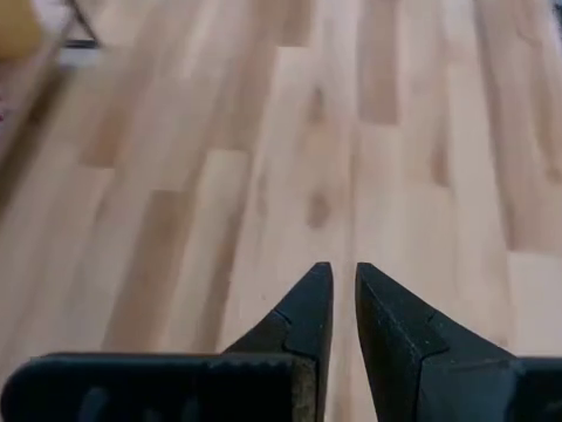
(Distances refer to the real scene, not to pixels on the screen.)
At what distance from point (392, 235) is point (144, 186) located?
0.737 ft

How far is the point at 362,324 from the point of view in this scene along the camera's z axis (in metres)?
0.09

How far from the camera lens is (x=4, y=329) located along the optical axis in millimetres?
305

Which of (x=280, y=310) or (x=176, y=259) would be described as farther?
(x=176, y=259)

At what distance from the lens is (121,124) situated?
39.0 centimetres

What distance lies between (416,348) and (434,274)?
25.5 centimetres

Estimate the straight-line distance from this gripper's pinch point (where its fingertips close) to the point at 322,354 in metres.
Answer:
0.05

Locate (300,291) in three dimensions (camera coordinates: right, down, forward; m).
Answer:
(0.004, 0.018, 0.084)

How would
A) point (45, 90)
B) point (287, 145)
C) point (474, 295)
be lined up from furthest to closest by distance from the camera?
1. point (45, 90)
2. point (287, 145)
3. point (474, 295)

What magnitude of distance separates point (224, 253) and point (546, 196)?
0.28m

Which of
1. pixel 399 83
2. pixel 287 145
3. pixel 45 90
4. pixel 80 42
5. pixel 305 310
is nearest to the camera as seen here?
pixel 305 310

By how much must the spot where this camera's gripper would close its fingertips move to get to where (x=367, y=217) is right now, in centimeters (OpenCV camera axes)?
(5.5, -1.4, 21.2)

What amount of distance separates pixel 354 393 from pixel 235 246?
0.474ft

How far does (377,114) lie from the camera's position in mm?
371

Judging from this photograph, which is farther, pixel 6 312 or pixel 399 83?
pixel 399 83

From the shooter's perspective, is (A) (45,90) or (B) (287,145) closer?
(B) (287,145)

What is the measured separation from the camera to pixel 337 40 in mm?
423

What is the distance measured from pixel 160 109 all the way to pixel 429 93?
274mm

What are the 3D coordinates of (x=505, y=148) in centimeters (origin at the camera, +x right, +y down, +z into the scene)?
(21.2, -5.9, 34.0)

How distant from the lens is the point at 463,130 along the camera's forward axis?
35.3 centimetres

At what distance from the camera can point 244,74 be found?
1.342ft

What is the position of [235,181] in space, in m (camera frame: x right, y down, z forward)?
(-0.040, -0.027, 0.349)

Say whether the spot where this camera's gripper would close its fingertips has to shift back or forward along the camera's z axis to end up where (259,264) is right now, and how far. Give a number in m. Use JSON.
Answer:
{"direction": "forward", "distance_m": 0.202}

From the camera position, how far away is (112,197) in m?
0.35

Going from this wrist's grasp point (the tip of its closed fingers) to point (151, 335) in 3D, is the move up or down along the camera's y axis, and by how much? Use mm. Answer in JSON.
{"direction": "down", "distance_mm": 74}

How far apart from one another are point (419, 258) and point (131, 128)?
0.30 meters

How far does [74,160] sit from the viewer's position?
375mm
